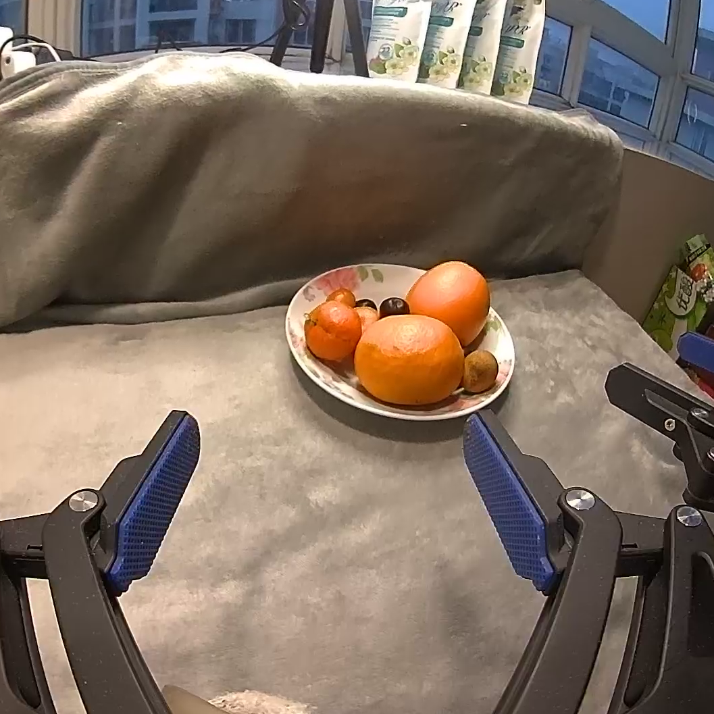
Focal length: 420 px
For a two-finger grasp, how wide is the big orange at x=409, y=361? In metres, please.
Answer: 0.069 metres
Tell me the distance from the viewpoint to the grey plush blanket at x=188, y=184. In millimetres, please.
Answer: 300 millimetres
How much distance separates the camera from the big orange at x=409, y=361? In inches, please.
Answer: 9.4 inches
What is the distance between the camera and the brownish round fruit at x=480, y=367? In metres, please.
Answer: 0.265 metres
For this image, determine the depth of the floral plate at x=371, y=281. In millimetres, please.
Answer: 374 millimetres
